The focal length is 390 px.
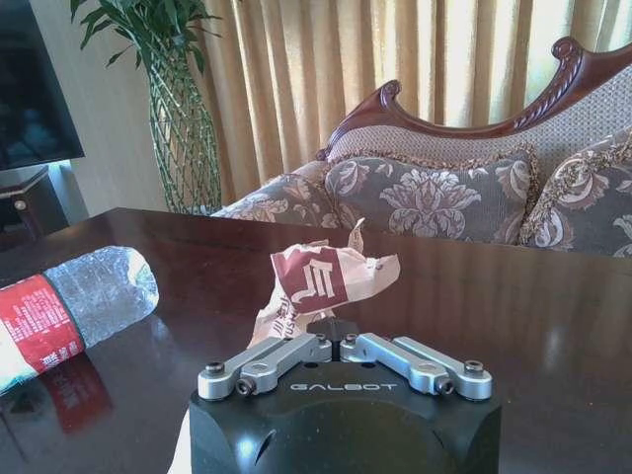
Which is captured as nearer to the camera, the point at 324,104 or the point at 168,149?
the point at 168,149

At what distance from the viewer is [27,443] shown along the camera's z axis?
0.706 ft

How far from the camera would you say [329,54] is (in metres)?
2.088

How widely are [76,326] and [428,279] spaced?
26.7 cm

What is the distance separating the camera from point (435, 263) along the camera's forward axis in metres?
0.349

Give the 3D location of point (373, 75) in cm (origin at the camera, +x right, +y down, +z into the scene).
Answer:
(32.7, -86.8, 203.6)

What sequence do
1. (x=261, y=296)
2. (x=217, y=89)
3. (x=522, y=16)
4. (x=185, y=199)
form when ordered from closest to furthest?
1. (x=261, y=296)
2. (x=522, y=16)
3. (x=185, y=199)
4. (x=217, y=89)

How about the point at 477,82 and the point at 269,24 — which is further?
the point at 269,24

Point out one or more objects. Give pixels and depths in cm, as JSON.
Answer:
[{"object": "table", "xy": [533, 316], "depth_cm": 26.3}]

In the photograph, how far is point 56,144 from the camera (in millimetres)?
1949

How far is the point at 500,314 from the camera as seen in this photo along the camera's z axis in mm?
271

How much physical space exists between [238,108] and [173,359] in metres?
2.410

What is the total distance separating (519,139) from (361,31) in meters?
1.077

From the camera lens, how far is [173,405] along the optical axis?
0.228 metres

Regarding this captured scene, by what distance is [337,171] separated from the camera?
141.4 centimetres

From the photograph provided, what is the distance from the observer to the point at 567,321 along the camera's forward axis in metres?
0.254

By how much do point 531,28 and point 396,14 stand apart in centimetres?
59.9

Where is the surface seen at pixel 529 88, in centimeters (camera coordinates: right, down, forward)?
(97.8, -68.0, 172.1)
